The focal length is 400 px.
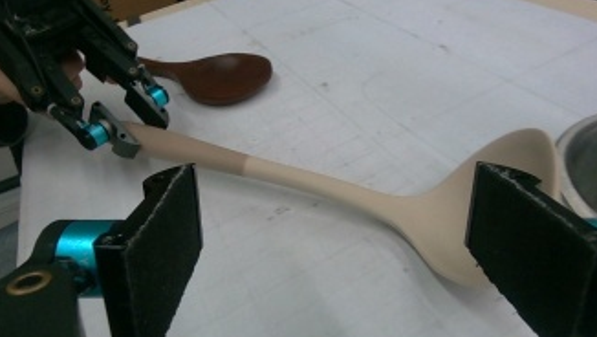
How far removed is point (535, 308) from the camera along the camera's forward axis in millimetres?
78

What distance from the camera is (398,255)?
21.5 cm

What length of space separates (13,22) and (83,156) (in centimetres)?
11.3

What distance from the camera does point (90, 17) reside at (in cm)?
28.5

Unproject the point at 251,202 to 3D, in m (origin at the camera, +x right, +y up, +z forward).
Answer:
(-0.031, -0.022, 0.259)

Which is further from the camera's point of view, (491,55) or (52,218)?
(491,55)

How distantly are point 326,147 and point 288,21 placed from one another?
0.792 ft

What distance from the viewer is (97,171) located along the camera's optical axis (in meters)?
0.309

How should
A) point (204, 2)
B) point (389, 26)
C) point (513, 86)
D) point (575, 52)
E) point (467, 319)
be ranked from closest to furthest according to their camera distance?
1. point (467, 319)
2. point (513, 86)
3. point (575, 52)
4. point (389, 26)
5. point (204, 2)

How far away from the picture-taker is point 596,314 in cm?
6.7

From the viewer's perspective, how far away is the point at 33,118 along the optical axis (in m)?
0.388

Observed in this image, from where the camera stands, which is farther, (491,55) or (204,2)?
(204,2)

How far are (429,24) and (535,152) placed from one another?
26.9cm

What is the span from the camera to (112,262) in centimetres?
6.4

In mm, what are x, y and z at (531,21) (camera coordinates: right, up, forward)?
(223, 141, 382)

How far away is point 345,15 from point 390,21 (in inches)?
2.21

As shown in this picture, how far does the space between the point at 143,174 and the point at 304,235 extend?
5.50 inches

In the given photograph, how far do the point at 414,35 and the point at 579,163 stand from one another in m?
0.209

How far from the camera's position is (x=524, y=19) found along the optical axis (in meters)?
0.388

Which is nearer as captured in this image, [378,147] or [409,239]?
[409,239]

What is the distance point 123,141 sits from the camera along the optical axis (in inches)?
10.22

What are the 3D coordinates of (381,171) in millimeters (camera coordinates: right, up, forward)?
(55, -2, 264)

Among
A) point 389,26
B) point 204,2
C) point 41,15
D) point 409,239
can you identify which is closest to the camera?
point 409,239
